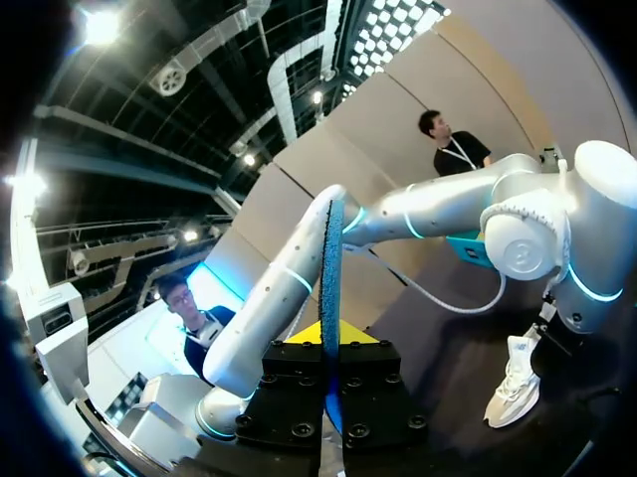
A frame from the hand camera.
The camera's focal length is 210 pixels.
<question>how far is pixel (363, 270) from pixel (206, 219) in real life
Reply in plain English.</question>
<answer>That's roughly 20.2 ft.</answer>
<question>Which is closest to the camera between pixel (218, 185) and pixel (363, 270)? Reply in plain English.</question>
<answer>Pixel (363, 270), it seems.</answer>
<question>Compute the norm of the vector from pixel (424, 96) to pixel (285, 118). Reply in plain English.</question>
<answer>Close to 15.7 ft.</answer>
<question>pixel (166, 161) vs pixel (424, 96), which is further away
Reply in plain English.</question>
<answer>Pixel (166, 161), by depth.</answer>
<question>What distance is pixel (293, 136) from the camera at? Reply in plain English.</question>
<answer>It's roughly 19.3 ft from the lens.</answer>
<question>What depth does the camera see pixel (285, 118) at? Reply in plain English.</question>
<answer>About 16.8 ft.</answer>
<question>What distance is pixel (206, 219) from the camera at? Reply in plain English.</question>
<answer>Close to 19.6 ft.</answer>
